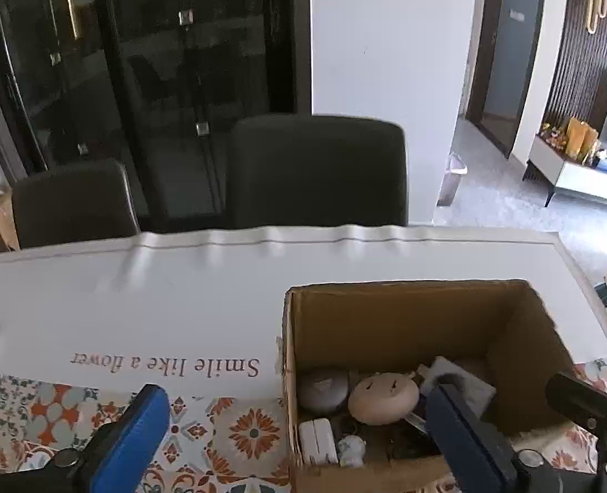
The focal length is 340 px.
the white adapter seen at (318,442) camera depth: 25.6 centimetres
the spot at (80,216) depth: 57.4 centimetres
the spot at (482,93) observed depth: 284.1 centimetres
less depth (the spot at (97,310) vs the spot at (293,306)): the spot at (293,306)
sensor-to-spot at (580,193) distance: 179.6 centimetres
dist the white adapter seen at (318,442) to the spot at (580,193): 252.7 centimetres
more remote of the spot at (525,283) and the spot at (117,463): the spot at (525,283)
